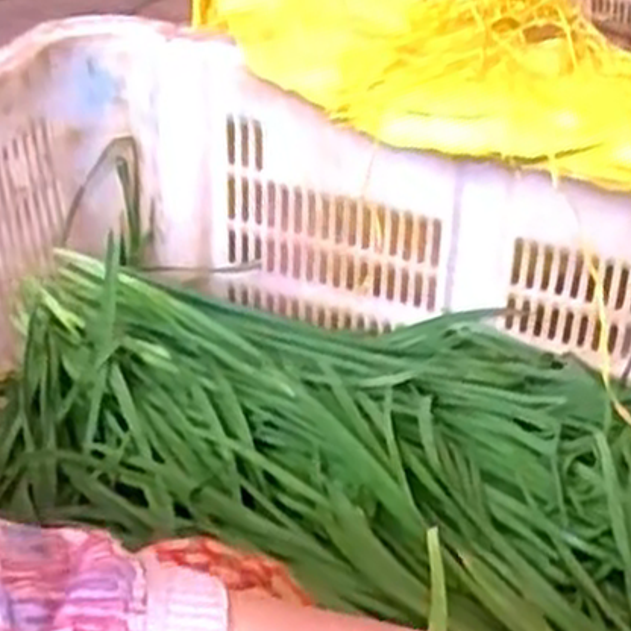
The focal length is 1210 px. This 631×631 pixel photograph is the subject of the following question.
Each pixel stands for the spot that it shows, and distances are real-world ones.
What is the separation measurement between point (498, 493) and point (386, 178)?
23.1cm

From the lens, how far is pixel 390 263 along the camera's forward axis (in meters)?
0.89

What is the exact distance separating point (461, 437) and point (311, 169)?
221mm

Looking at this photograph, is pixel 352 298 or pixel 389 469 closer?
pixel 389 469

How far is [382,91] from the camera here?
76.9cm

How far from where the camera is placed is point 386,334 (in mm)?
920

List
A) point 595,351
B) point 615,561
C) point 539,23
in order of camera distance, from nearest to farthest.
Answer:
1. point 615,561
2. point 539,23
3. point 595,351

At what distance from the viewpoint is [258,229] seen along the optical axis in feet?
3.02

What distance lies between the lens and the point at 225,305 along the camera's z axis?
92.8cm

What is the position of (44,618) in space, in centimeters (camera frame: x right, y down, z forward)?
(-5.5, 6.1, 25.4)

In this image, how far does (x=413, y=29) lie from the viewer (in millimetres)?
800

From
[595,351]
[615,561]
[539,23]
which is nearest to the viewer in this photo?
[615,561]

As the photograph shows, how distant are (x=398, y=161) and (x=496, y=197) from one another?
0.236 ft

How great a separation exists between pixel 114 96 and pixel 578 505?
450mm

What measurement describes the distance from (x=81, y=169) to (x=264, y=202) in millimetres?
145

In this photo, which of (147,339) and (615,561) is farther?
(147,339)

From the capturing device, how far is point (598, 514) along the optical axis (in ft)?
2.38

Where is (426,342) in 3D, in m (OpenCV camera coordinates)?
(0.084, 0.020, 0.914)

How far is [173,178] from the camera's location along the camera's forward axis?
0.94m

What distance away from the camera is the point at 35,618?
25.5 cm

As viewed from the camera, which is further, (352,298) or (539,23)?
(352,298)

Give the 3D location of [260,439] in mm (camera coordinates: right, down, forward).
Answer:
(-35, 79, 790)

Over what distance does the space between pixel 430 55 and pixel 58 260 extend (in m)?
0.33
